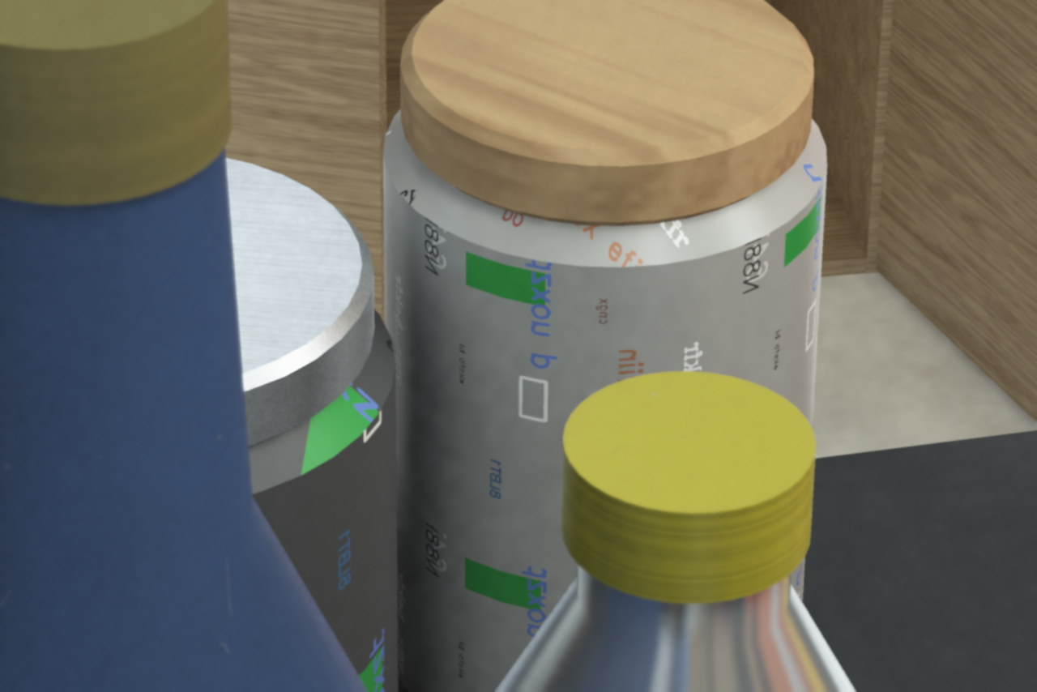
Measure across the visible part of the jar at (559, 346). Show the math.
True size ~ 7.6 cm
Edge pixels: (393, 346), (816, 346)
Size in the image = 816 - 393 = 423 px
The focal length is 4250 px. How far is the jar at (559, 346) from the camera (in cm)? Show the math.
Depth = focal length * true size / size in the image = 4250 * 7.6 / 423 = 76.4 cm
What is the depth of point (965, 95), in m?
2.501
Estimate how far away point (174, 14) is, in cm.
40.4
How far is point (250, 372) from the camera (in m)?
0.695
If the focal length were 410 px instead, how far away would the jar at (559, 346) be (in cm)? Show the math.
Depth = focal length * true size / size in the image = 410 * 7.6 / 423 = 7.4 cm
